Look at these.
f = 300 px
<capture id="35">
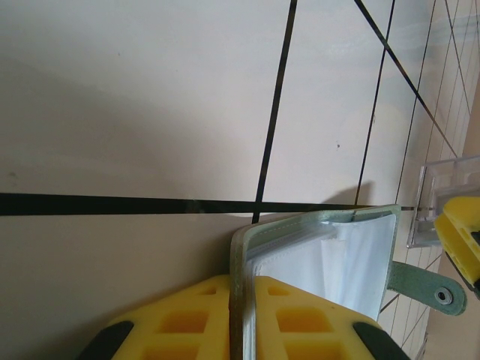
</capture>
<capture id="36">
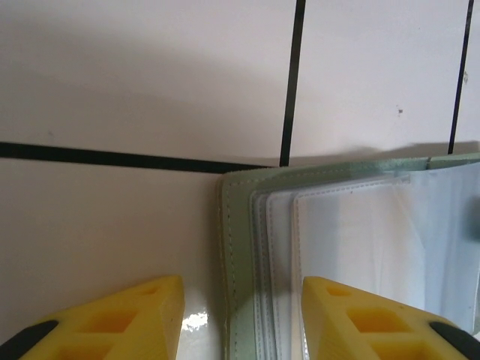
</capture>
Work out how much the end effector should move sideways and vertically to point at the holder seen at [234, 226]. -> To point right at the holder seen at [234, 226], I need to shift 3 millimeters to the left and 18 millimeters up.
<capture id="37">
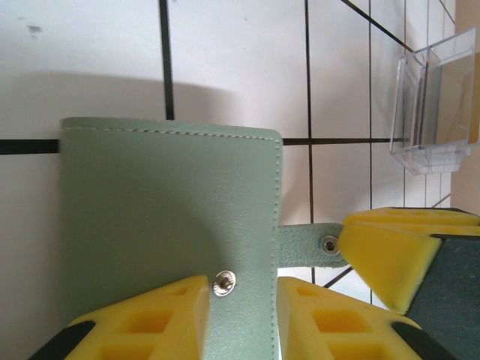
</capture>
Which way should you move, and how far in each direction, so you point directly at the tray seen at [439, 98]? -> In the wrist camera view, aligning the jaws with the tray seen at [439, 98] takes a move of 189 millimeters to the right and 19 millimeters up.
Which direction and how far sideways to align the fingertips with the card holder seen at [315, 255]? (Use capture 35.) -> With respect to the gripper tips, the lateral displacement of the card holder seen at [315, 255] is 32 millimeters to the right.
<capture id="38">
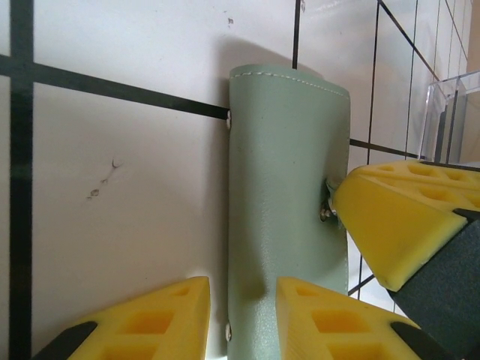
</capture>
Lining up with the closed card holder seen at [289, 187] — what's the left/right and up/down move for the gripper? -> Before approaching the closed card holder seen at [289, 187], the arm must first move 16 millimeters to the right and 25 millimeters up.
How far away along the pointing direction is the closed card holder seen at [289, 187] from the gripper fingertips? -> Projected onto the approach axis, the distance from the fingertips to the closed card holder seen at [289, 187] comes to 22 millimeters.
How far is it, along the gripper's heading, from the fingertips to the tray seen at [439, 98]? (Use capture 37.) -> Along the gripper's pointing direction, the tray seen at [439, 98] lies ahead of the fingertips by 219 millimeters.
